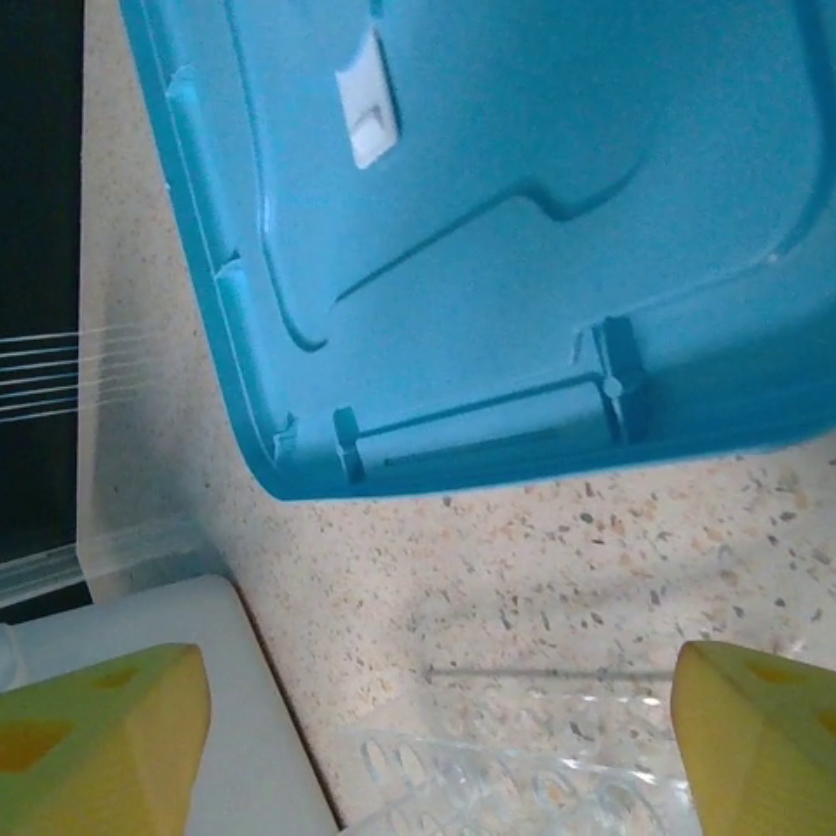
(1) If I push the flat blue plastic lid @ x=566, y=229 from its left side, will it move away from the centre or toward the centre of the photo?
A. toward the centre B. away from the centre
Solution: B. away from the centre
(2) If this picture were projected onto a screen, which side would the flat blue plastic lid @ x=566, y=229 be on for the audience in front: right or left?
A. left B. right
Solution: B. right
